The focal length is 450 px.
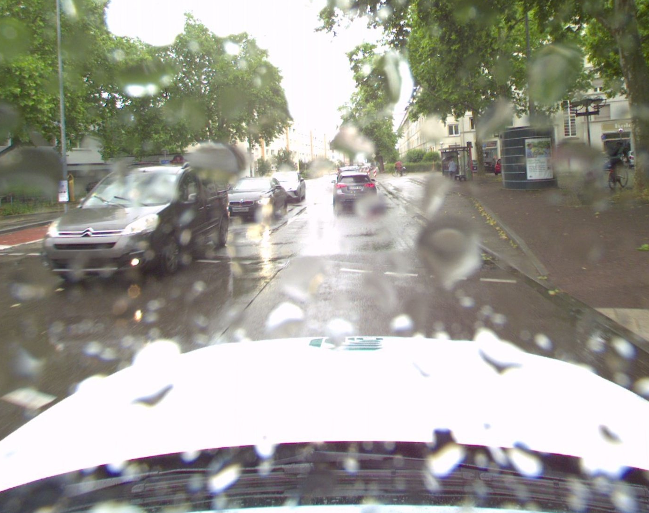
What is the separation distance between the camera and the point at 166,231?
6882 mm

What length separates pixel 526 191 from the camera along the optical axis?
1851 centimetres

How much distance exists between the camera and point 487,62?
2073cm

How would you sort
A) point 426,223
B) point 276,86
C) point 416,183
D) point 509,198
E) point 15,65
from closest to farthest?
point 426,223 < point 509,198 < point 15,65 < point 416,183 < point 276,86

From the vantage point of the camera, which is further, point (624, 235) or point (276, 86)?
point (276, 86)

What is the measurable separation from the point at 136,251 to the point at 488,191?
17890mm

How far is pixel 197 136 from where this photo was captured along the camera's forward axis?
50.0m

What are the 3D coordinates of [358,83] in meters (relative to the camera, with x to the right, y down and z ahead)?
(2.02, -9.85, 24.97)

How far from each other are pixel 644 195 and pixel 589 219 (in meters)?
4.77

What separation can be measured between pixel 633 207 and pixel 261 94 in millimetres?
34230

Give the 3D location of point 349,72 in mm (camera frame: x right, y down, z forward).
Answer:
(1656, -12047, 28691)

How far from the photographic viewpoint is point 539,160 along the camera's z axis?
18.4 meters

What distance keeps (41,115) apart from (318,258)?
2071 cm

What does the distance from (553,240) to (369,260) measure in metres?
3.27

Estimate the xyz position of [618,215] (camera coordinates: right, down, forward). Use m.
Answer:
(6.81, -0.94, 10.29)

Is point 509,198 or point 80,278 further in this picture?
point 509,198

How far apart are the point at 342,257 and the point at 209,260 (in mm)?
2320

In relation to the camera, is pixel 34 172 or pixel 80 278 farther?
pixel 34 172

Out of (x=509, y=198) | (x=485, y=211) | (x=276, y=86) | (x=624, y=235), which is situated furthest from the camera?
(x=276, y=86)

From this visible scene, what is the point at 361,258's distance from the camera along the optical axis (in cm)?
777

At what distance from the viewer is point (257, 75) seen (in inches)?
1667

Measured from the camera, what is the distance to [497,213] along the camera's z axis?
12459 millimetres

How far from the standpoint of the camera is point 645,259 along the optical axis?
20.5 ft
